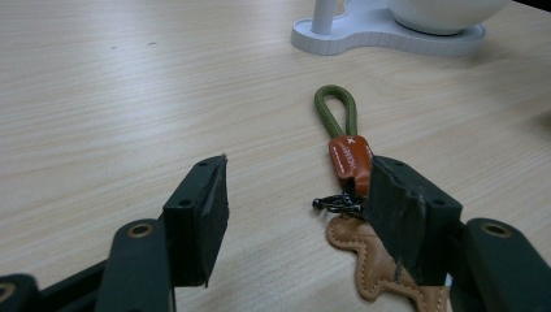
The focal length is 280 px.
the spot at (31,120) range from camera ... 0.174 m
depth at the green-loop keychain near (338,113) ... 0.207 m
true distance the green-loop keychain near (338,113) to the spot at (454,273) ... 0.152 m
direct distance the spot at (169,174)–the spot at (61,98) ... 0.111 m
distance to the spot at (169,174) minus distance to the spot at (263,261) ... 0.030 m
